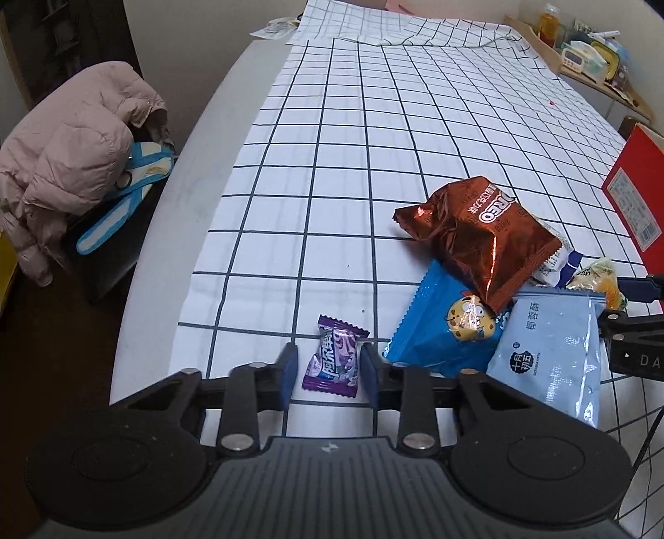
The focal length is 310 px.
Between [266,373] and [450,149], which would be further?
[450,149]

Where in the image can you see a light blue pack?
(552, 352)

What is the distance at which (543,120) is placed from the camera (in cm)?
35.4

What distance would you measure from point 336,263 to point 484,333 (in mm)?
104

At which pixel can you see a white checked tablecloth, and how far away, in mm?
[352,145], 279 mm

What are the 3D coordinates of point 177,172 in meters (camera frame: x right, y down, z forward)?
(-0.147, -0.101, 0.263)

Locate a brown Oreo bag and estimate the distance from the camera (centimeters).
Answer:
(486, 232), 15.4 centimeters

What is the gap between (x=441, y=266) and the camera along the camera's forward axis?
177 millimetres

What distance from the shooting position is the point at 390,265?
0.672ft

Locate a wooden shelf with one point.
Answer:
(638, 105)

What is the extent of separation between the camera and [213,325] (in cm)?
18.0

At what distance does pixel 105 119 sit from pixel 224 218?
65.0 cm

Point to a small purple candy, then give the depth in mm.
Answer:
(334, 358), 157 mm

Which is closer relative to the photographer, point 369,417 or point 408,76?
point 369,417

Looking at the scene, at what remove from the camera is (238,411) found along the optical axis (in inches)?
2.81

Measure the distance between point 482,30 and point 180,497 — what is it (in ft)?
3.258

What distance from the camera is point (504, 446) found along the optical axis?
0.168ft

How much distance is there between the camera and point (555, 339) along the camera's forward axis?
11.4 cm

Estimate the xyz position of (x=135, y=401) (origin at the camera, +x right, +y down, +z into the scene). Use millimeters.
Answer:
(-55, 35, 70)

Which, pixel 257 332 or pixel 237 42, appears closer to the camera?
pixel 257 332

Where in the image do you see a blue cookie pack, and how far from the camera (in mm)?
(440, 332), 145 mm

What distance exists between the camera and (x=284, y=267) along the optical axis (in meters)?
0.203

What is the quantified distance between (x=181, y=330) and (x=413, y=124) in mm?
304
